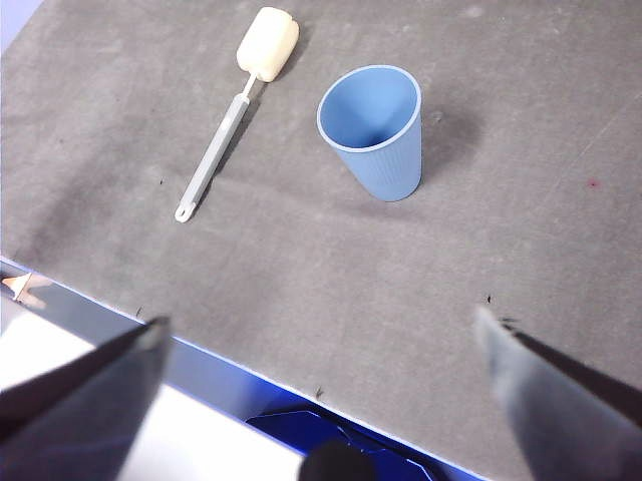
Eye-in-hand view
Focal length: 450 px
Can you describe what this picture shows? A blue cup and a sponge-headed brush with a gray handle rest on a dark gray surface, seen from above. Blurry dark gripper parts show at the lower left and lower right, and there is a blue edge with a bright white area at the bottom left.
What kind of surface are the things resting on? They are resting on a flat, dark gray surface.
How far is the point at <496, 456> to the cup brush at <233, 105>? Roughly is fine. 44 cm
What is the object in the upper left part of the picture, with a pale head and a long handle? A sponge brush for cleaning
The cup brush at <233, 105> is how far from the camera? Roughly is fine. 53 cm
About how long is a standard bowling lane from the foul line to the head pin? About 60 feet (18 meters)
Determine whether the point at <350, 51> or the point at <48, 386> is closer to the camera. the point at <48, 386>
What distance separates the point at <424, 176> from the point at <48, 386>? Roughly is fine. 39 cm
